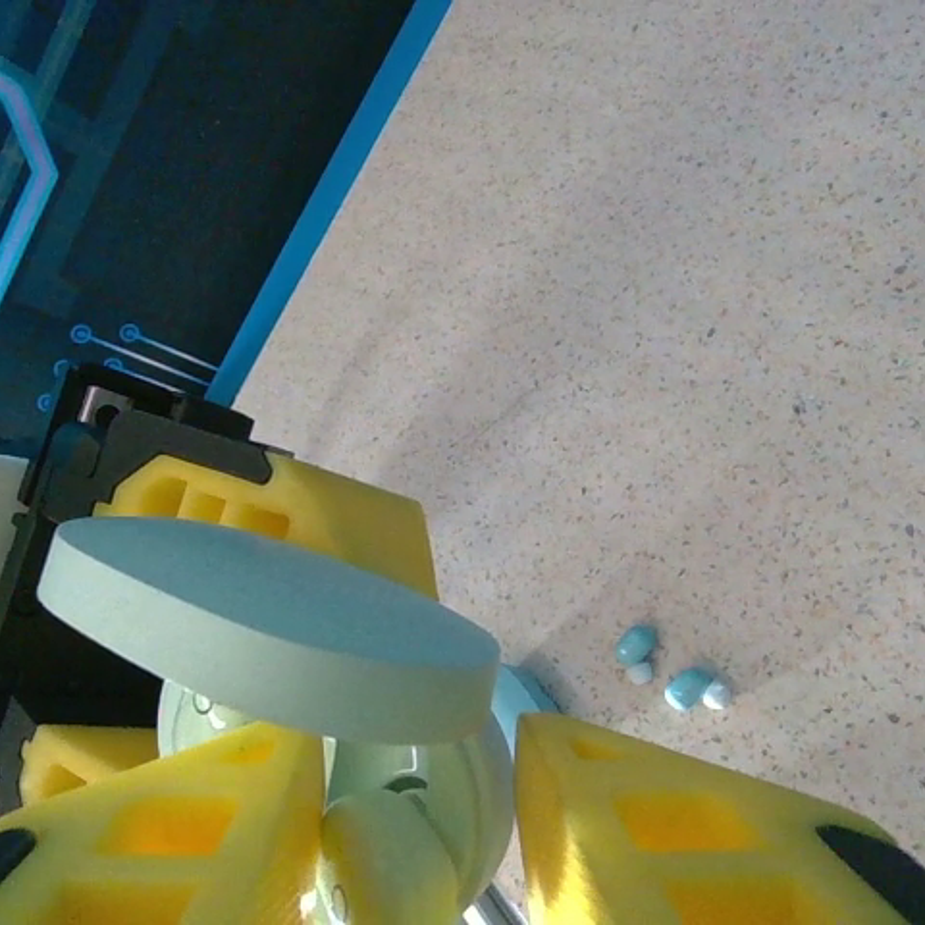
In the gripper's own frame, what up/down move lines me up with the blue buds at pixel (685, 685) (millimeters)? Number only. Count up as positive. -164
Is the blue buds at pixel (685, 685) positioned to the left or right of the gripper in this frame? right
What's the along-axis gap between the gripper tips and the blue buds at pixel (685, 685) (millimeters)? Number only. 193
